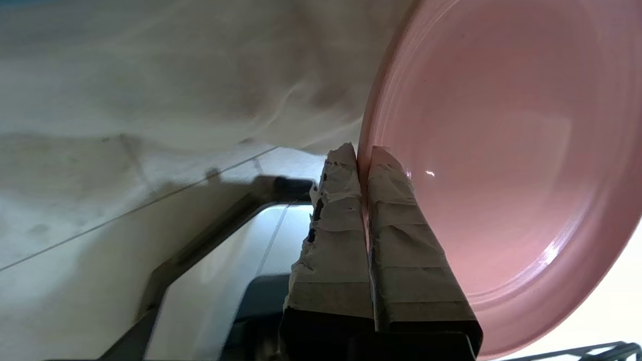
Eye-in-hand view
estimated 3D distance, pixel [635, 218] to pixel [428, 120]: 14.4 cm
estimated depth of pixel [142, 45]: 14.8 cm
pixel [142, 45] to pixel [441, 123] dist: 13.4 cm
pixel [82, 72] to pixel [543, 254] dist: 25.3 cm
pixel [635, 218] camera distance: 19.4 cm
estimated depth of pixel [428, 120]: 15.8 cm
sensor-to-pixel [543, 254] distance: 20.6 cm
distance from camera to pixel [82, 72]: 14.2 cm
